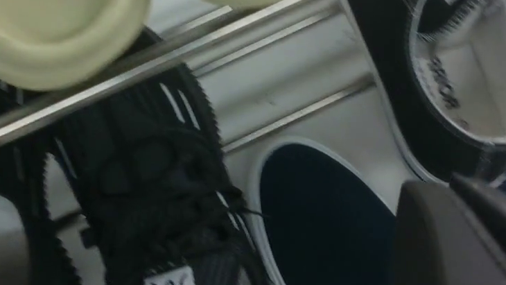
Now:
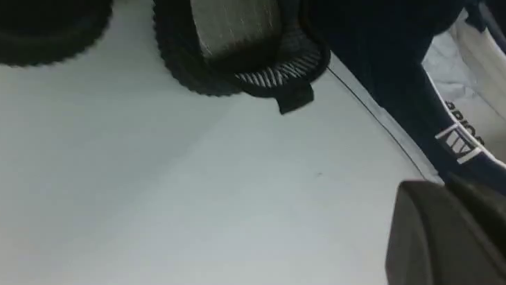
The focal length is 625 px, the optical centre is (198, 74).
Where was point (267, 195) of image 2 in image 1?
out of view
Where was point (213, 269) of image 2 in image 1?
out of view
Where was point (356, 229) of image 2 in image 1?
out of view
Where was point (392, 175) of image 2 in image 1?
out of view
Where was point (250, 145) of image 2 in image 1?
out of view
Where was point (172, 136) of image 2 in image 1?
out of view
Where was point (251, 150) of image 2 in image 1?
out of view
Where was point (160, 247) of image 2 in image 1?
out of view
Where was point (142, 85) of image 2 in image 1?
out of view
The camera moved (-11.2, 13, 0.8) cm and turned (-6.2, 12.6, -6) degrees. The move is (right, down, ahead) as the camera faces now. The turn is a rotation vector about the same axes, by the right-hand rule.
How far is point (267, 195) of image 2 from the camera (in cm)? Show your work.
Same point in image 1: out of view, so can't triangulate
Depth: about 41.6 cm
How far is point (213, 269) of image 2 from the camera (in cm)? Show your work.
Same point in image 1: out of view, so can't triangulate
Depth: about 39.2 cm
